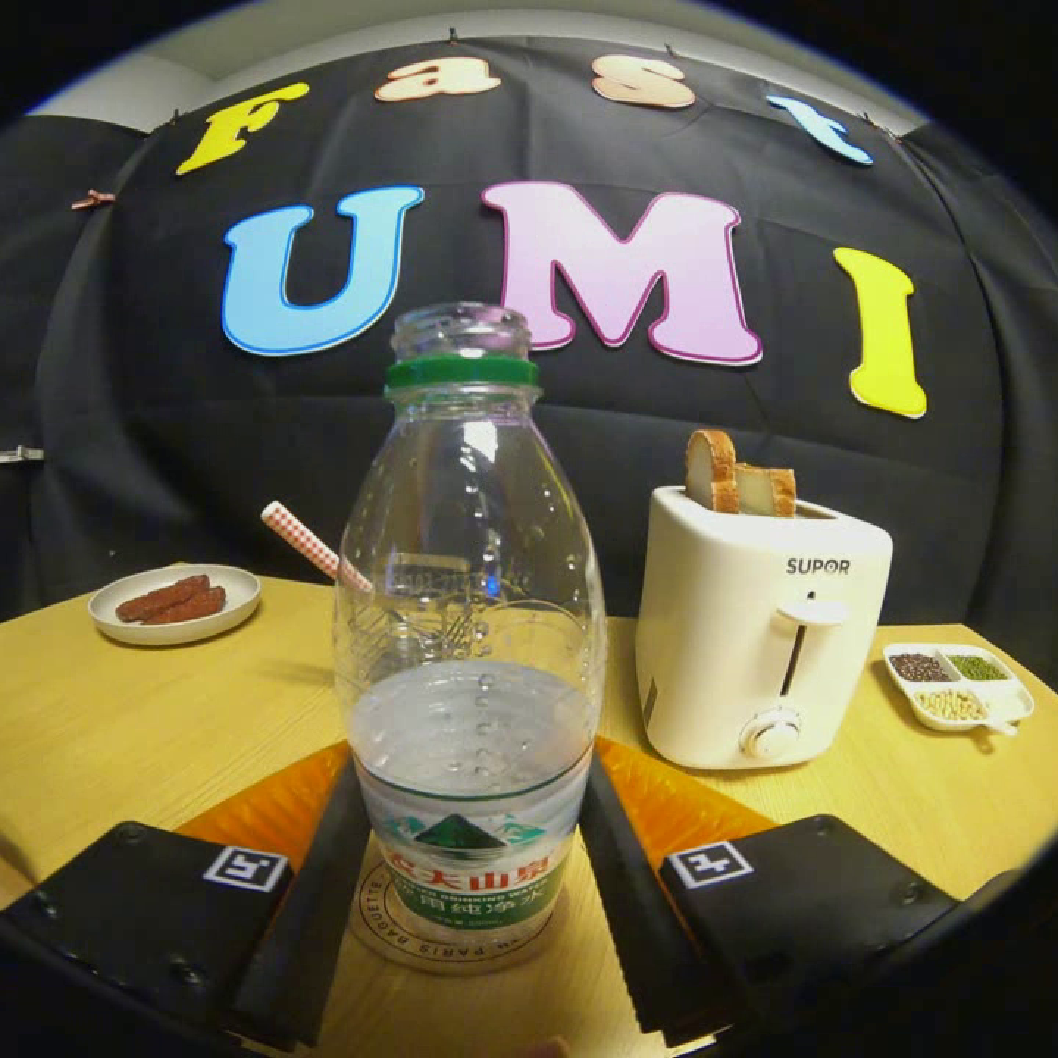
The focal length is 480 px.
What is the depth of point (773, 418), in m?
0.466
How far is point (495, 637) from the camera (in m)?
0.093
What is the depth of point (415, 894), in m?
0.104
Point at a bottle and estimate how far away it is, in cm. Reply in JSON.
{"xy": [468, 585], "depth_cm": 9.2}
